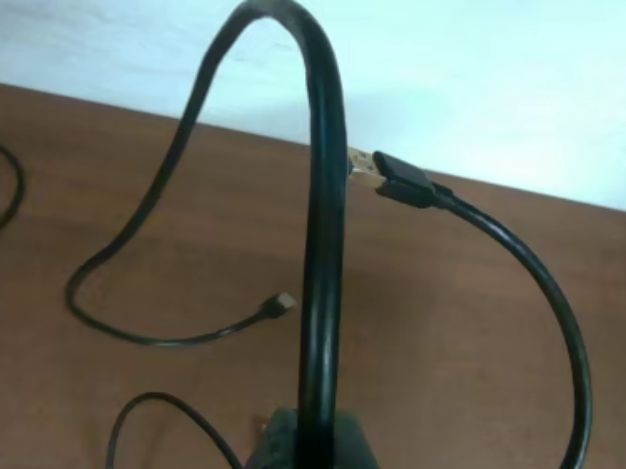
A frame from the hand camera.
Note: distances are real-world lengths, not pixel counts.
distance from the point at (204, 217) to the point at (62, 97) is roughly 9 inches
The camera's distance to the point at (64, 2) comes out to 20 inches.
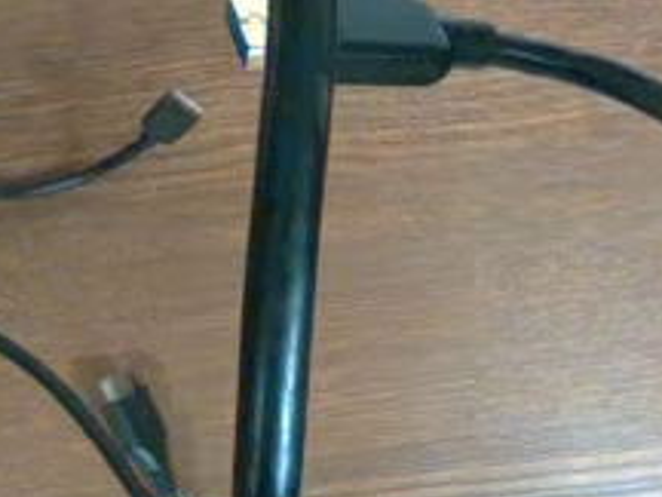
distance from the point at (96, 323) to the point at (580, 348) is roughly 8 inches
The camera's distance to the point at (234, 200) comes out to 16 inches.
